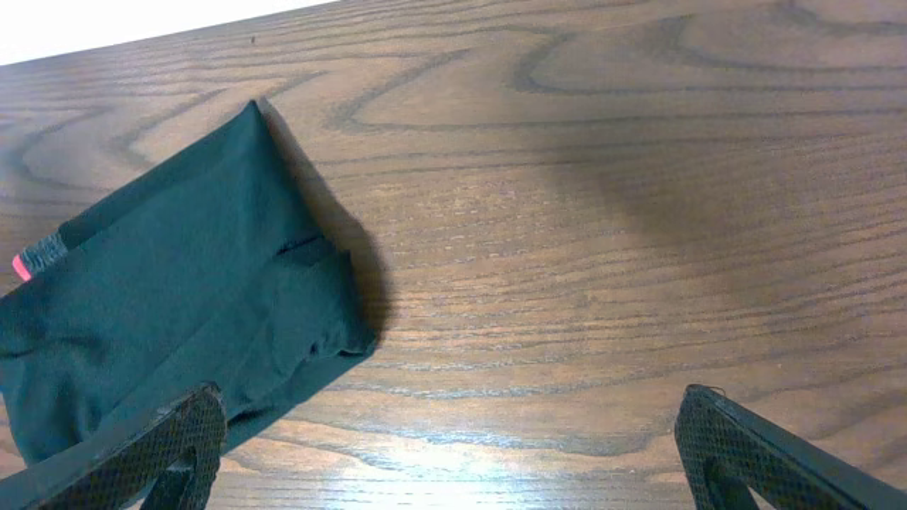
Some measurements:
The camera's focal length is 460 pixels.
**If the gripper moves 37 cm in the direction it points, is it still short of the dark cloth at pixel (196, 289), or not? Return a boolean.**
False

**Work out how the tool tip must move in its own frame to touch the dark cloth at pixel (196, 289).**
Left by 0.180 m / down by 0.087 m / forward by 0.210 m

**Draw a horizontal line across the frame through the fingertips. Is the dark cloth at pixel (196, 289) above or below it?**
Above

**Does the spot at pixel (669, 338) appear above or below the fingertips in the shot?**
Above

